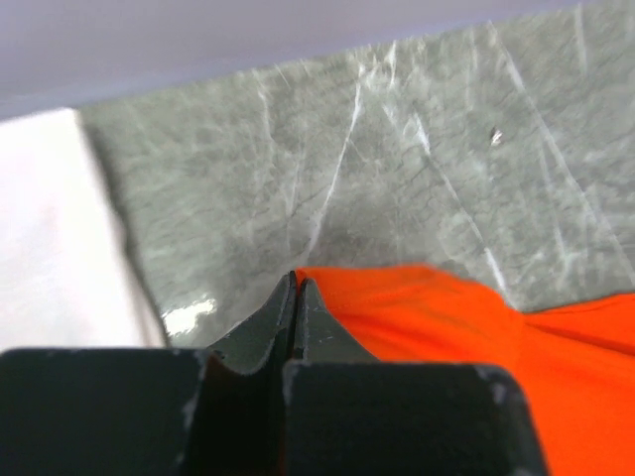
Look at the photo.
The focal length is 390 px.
Operator: Which is closest to the camera between the surface at (257,273) and the surface at (606,50)?
Robot: The surface at (257,273)
Operator: Checking: how far is the surface at (125,286) from the surface at (257,273)?
Robot: 7.5 centimeters
Operator: How far does the camera sit from the surface at (60,159)?
Robot: 20.0 centimeters
Operator: Judge whether the surface at (150,255) lies more than 13 centimeters away from the camera. True or false?
Robot: True
Operator: How far from the camera would you say the surface at (101,163) is?
Robot: 23.3 centimeters
